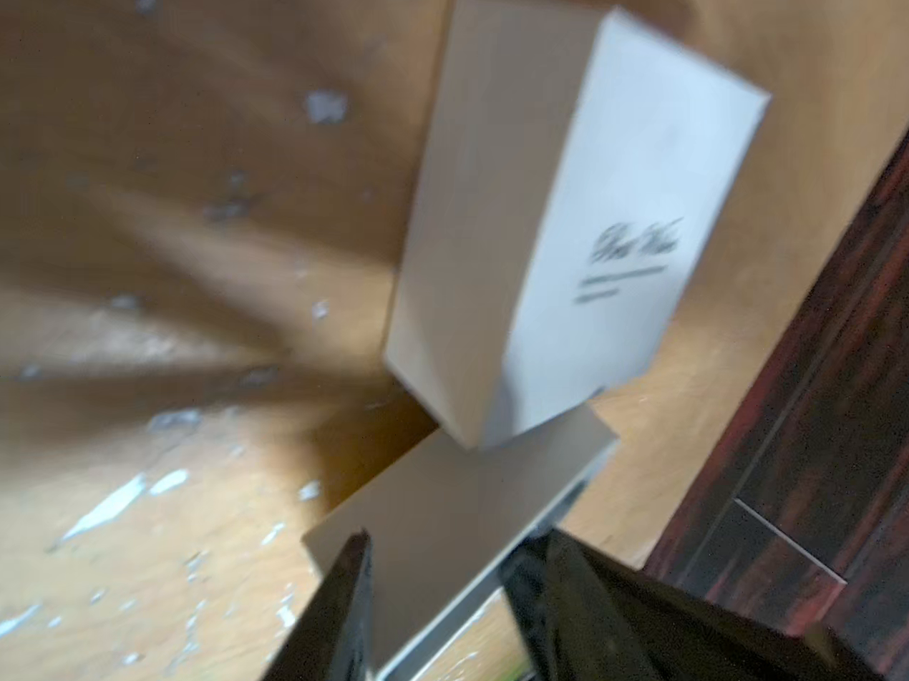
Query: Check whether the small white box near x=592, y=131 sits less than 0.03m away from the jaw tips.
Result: no
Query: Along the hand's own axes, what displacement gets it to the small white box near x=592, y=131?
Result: 0.025m right, then 0.073m up, then 0.019m forward
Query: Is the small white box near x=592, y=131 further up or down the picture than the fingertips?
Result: up
